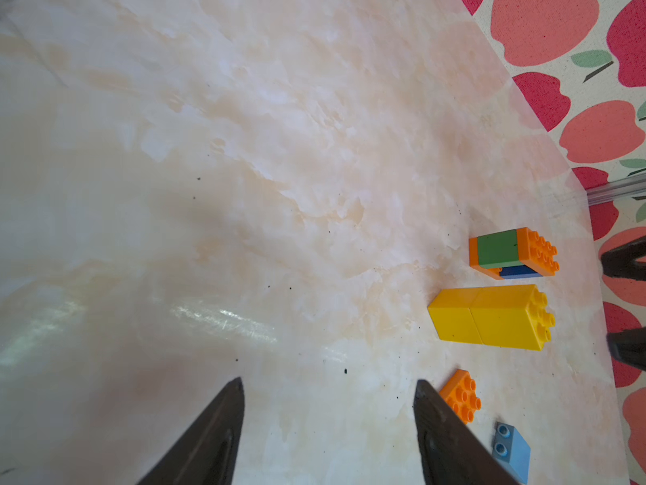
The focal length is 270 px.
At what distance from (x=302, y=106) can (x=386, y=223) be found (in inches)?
4.32

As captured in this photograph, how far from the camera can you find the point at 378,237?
22.2 centimetres

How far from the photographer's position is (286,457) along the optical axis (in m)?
0.151

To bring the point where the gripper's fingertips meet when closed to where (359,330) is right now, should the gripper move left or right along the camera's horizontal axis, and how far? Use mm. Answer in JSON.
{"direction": "right", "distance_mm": 24}

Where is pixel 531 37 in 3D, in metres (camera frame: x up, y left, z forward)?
(0.352, -0.382, 0.480)

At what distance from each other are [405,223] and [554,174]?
20.94 inches

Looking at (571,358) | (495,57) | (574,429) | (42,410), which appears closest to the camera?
(42,410)

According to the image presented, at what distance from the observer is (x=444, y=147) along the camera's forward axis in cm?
31.1

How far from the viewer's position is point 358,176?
22.0 centimetres

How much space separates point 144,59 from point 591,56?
2.374 ft

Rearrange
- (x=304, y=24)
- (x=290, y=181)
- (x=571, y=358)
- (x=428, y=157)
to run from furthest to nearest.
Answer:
1. (x=571, y=358)
2. (x=428, y=157)
3. (x=304, y=24)
4. (x=290, y=181)

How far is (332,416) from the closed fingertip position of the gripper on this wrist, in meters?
0.091

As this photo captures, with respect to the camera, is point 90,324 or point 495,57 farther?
point 495,57

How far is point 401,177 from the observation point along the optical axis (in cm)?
25.3

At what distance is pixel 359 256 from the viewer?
20.6 centimetres

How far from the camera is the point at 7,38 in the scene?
0.114m

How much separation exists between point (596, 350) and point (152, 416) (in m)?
0.735

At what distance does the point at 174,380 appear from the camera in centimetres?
12.8

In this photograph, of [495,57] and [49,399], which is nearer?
[49,399]

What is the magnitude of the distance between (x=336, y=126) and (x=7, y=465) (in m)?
0.232

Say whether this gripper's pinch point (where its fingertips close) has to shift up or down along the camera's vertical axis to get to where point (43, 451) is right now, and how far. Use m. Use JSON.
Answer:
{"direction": "down", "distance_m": 0.022}

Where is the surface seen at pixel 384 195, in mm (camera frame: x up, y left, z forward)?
(38, -54, 234)

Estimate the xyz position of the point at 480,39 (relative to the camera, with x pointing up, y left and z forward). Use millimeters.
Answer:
(322, -267, 445)

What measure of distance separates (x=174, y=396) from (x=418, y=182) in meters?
0.248

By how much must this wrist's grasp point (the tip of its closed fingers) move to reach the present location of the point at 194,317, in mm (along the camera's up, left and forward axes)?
(14, 66, 40)

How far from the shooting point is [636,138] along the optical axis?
0.595 meters
